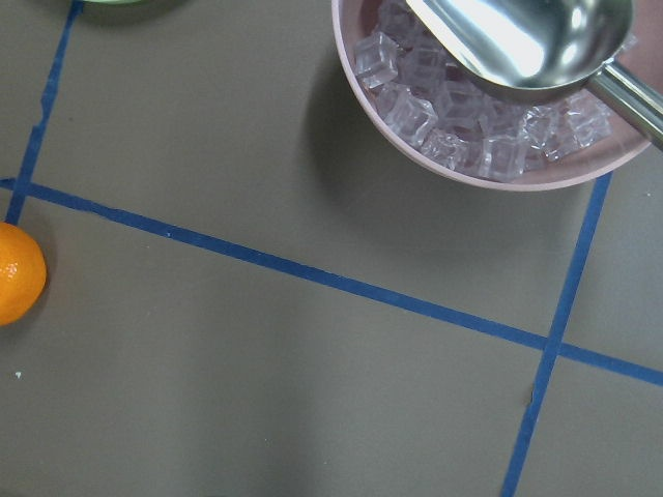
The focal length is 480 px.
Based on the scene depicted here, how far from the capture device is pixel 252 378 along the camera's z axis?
0.347 m

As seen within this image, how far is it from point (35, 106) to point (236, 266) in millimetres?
188

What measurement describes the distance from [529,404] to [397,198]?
17.7 centimetres

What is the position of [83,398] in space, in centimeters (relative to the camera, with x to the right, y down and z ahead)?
(-18.1, 11.0, 34.8)

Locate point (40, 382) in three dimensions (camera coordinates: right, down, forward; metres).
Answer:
(-0.213, 0.099, 0.348)

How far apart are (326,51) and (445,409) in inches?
10.77

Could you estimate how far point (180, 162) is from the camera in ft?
1.142

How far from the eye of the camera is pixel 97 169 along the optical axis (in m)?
0.348

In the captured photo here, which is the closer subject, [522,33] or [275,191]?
[522,33]

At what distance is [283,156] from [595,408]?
0.290 m

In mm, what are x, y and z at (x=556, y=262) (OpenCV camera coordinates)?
(162, 11, 346)

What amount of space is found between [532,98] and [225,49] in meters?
0.217

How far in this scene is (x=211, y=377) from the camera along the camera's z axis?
0.347m

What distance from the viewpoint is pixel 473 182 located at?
24.9cm

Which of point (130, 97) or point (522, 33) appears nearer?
point (522, 33)

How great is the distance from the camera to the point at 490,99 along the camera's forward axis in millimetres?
292

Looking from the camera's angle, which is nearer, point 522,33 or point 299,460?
point 522,33

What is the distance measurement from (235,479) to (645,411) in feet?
0.988

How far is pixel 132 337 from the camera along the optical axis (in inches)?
13.69

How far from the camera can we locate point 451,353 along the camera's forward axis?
346 millimetres

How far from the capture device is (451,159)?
0.294 metres
